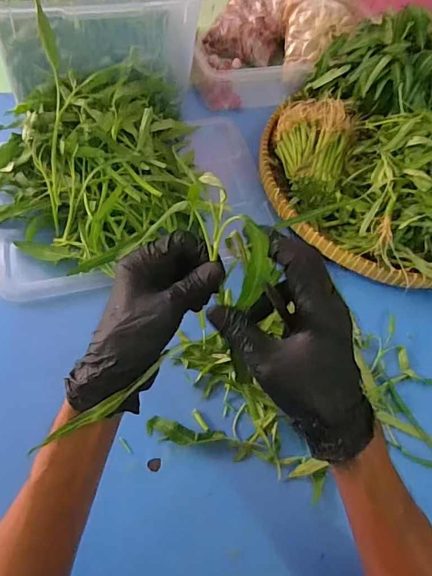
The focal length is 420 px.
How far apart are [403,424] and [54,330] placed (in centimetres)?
41.5

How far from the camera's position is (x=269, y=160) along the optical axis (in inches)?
24.51

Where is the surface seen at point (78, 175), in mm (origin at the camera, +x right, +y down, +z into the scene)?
(-169, -138, 508)

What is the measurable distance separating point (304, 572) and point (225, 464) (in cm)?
11.6

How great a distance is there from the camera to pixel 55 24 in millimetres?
576

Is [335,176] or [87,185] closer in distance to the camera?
[87,185]

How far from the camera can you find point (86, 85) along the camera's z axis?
0.54 metres

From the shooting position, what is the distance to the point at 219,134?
2.205 feet

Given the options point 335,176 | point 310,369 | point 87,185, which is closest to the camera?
point 310,369

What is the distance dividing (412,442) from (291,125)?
17.70 inches

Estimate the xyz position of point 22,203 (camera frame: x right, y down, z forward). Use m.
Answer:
(-0.254, -0.110, 0.535)

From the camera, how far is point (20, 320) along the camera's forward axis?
18.98 inches

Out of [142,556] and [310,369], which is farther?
[142,556]

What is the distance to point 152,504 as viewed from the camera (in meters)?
0.41

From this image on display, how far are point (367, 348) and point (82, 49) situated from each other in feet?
1.87

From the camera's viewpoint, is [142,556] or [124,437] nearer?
[142,556]

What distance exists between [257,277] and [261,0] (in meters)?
0.70

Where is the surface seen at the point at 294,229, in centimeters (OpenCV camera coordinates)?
(10.4, -7.8, 58.1)

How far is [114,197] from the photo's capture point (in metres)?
0.50

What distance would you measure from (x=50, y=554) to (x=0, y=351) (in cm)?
23.7

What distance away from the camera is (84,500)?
31.3cm

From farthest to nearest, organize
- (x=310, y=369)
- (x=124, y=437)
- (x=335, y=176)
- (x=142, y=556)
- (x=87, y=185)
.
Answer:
(x=335, y=176), (x=87, y=185), (x=124, y=437), (x=142, y=556), (x=310, y=369)

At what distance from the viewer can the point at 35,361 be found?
18.63 inches
